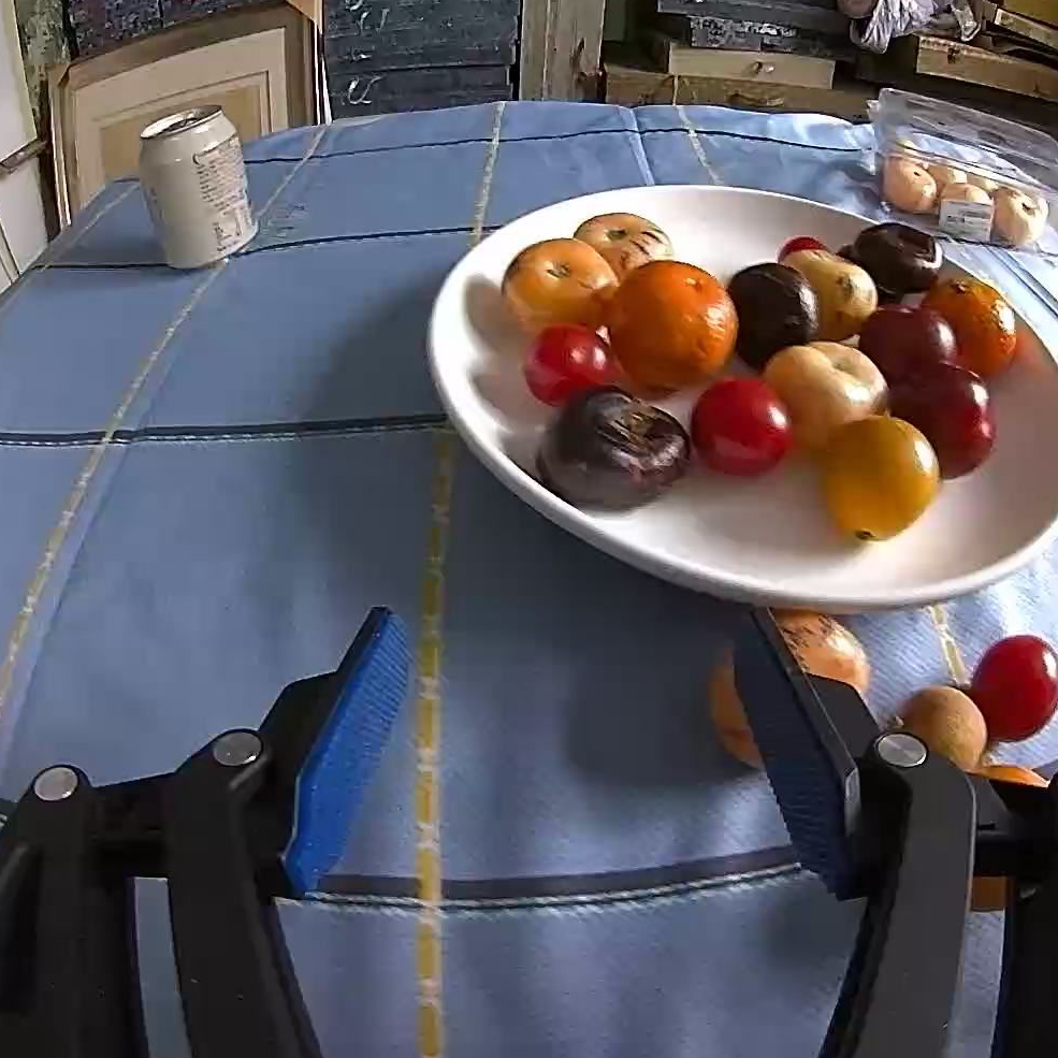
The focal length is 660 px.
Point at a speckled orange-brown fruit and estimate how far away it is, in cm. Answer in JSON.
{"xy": [823, 642], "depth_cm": 14.2}
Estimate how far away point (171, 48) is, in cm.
94.5
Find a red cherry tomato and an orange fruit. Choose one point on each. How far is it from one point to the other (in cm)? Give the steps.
Red cherry tomato: pixel (739, 424), depth ≈ 19.9 cm
Orange fruit: pixel (667, 318), depth ≈ 22.1 cm
Difference across the image ≈ 4.2 cm
Depth difference = 22.1 - 19.9 = 2.2 cm
Distance = √(difference across the image² + depth difference²) = √(4.2² + 2.2²) = 4.7 cm
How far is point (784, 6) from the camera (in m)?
1.041
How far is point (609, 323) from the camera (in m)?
0.233
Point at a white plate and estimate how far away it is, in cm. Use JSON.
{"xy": [763, 541], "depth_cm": 19.5}
